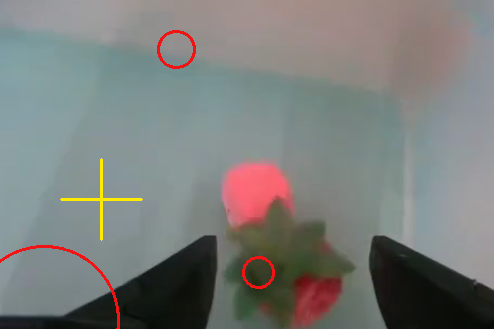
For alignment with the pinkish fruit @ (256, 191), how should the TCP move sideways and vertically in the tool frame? Jog 1.3 cm to the left and 1.1 cm up.
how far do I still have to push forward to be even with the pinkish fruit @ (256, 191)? Estimated 2.5 cm.
